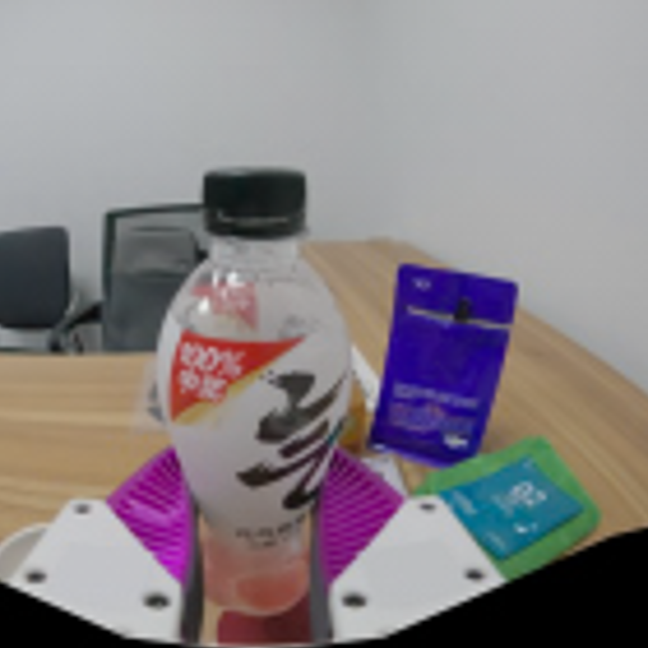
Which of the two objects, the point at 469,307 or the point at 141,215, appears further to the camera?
the point at 141,215

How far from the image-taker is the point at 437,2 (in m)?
0.89

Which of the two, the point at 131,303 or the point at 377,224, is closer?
the point at 131,303

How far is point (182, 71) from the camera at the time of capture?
129.2 centimetres

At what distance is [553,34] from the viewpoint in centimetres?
55.5

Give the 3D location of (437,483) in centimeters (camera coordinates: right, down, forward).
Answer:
(10.8, 14.7, 34.2)

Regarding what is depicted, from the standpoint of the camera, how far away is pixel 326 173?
1.59m

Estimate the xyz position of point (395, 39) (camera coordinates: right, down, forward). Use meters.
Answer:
(0.307, -1.003, 1.181)

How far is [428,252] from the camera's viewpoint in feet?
4.17

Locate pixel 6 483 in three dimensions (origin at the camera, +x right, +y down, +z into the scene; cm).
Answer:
(-31.0, 17.7, 29.3)

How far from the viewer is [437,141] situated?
1.11 meters

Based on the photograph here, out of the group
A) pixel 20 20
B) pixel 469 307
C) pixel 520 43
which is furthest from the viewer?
pixel 20 20

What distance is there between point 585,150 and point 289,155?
46.88 inches

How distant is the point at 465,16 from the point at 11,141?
1.74 meters

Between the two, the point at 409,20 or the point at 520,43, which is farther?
the point at 409,20

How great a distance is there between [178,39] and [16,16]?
2.677 ft

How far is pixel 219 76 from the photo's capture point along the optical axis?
133.8 centimetres

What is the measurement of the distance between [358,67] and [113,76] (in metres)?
1.02

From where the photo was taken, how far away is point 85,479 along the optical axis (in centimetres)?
33.1

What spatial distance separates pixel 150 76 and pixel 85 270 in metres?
0.86

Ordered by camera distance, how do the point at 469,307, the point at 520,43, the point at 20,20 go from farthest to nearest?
the point at 20,20, the point at 520,43, the point at 469,307

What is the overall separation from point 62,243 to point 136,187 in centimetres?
38.7

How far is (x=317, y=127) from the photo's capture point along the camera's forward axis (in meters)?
1.51
